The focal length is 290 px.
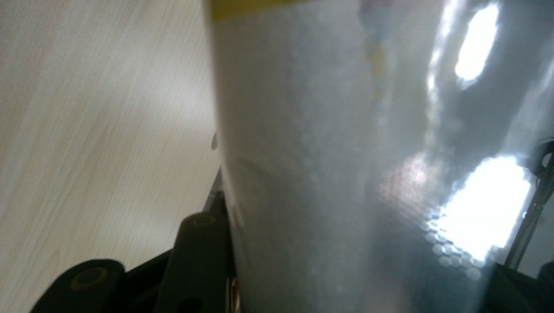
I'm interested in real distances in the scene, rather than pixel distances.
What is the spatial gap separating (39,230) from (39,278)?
0.146 feet

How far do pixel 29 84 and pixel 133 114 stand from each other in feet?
0.30

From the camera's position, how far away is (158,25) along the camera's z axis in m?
0.22

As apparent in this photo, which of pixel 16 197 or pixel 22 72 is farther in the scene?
pixel 16 197

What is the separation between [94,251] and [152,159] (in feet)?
0.33

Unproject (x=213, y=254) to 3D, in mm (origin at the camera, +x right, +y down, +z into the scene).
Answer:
(-14, 21, 61)

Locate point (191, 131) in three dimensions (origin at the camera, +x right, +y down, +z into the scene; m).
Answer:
(-0.111, -0.033, 0.369)

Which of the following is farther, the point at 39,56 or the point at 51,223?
the point at 51,223

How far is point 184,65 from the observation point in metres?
0.29

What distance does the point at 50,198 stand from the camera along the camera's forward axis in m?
0.18

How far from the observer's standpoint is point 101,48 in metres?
0.18

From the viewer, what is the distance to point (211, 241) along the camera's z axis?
0.07 m

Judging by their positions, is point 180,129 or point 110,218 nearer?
point 110,218

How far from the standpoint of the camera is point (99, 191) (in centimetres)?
23.2

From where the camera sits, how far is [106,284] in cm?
5.4

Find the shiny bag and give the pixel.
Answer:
(366, 157)

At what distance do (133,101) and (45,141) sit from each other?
0.08 m

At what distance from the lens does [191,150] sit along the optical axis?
39.6 centimetres
